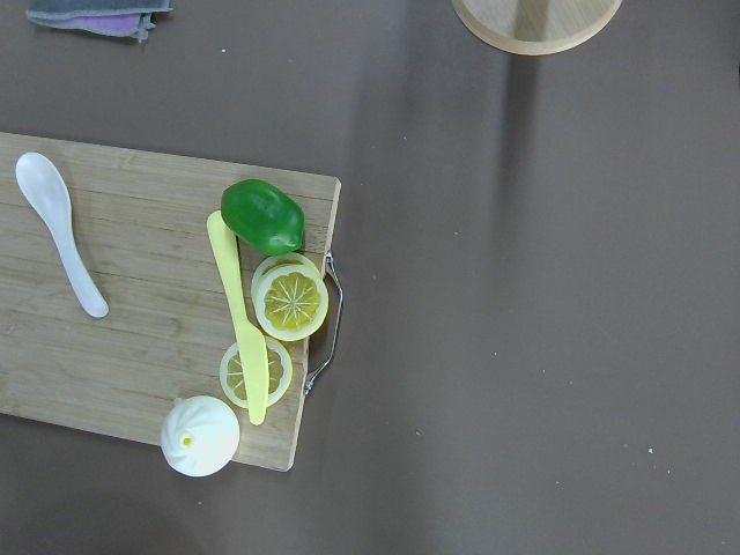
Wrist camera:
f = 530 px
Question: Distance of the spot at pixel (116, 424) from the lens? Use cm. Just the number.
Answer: 43.5

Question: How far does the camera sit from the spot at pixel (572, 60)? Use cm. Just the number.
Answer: 44.1

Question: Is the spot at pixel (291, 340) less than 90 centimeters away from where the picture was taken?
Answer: Yes

